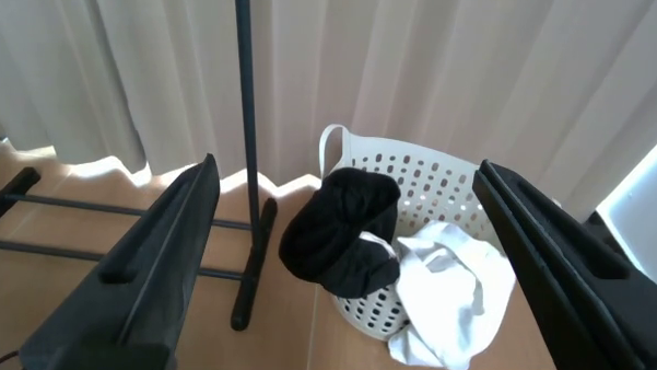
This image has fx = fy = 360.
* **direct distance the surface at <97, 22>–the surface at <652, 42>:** 124.8 cm
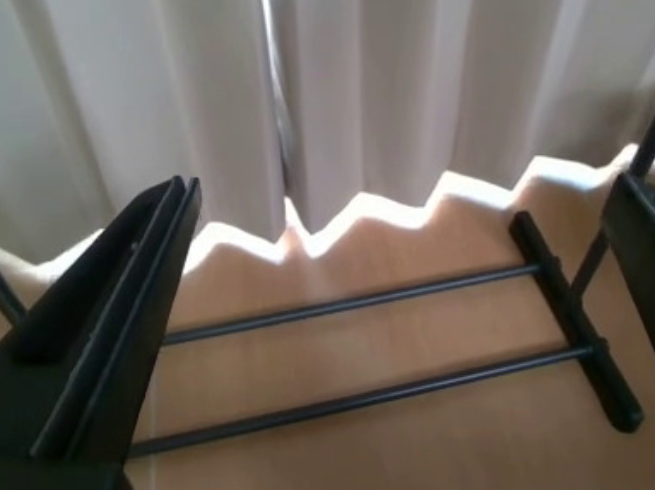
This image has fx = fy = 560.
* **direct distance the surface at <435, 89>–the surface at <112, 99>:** 46.1 cm
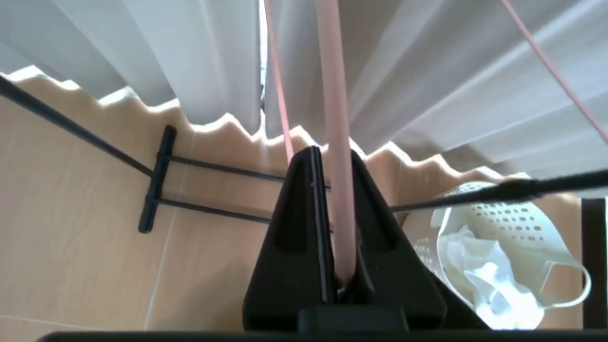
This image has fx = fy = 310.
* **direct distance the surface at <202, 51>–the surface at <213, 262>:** 73.1 cm
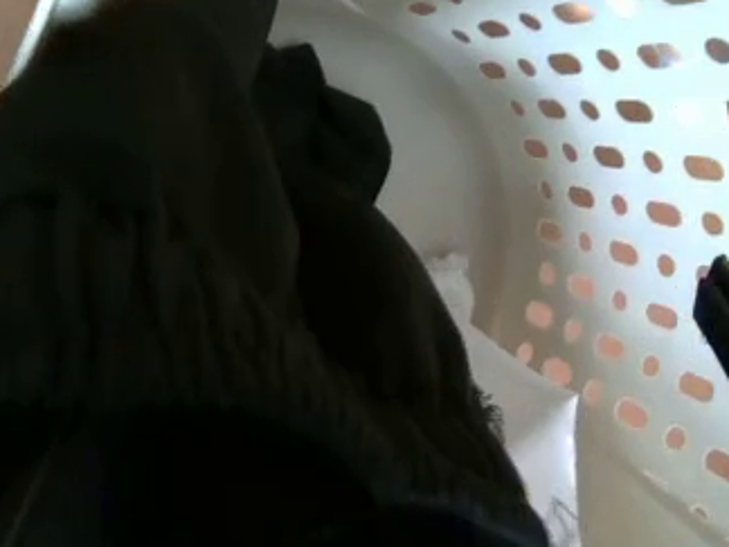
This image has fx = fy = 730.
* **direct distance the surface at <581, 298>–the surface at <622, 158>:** 9.3 cm
